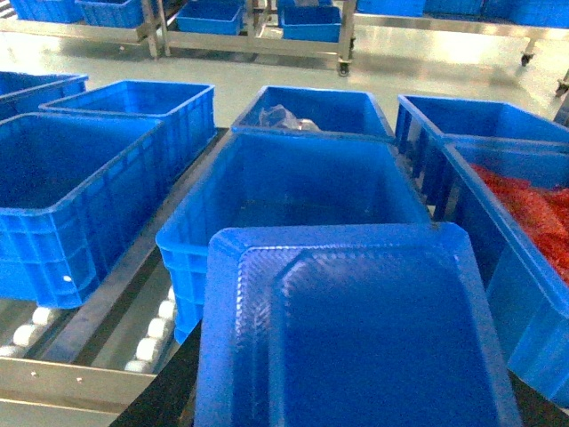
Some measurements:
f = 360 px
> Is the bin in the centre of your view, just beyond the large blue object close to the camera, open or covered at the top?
It is open at the top.
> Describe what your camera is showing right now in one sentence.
Several open blue bins sit on metal conveyor tracks with white rollers, and a blue object fills the lower middle of the view close to the camera.
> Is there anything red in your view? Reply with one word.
Yes
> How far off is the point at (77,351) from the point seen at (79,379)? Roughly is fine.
32 millimeters
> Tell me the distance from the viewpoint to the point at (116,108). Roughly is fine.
1148 millimeters
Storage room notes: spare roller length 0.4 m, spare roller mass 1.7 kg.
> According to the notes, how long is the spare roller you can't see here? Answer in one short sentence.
The spare roller is 0.4 m long.
